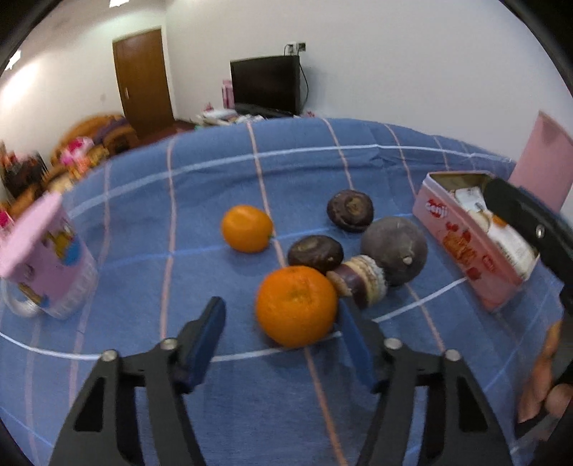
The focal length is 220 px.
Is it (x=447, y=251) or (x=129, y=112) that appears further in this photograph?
(x=129, y=112)

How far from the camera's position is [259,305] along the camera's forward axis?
0.382 feet

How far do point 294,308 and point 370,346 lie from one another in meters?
0.043

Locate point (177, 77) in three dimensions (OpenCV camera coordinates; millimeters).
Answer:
(-1693, -2773, 2545)

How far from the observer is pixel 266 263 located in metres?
0.166

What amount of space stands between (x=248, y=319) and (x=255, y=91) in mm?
1796

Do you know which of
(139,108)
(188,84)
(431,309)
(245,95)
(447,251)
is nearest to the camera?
(431,309)

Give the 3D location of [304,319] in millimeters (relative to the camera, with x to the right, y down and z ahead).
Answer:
(12, 36, 103)

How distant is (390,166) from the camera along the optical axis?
0.223 metres

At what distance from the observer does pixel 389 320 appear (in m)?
0.129

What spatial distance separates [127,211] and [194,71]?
3205 mm

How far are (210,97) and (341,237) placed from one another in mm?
2898

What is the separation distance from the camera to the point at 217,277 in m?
0.156

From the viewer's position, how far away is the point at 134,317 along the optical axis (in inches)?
5.07

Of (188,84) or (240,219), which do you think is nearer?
(240,219)

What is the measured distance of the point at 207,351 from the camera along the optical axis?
83 millimetres

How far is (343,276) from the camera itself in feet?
0.398

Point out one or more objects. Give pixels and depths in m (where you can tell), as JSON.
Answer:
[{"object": "large orange", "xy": [296, 305], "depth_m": 0.105}, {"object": "round purple fruit", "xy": [394, 246], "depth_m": 0.122}, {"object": "pink cartoon mug", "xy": [43, 262]}, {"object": "pink tin", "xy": [466, 247], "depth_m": 0.146}]
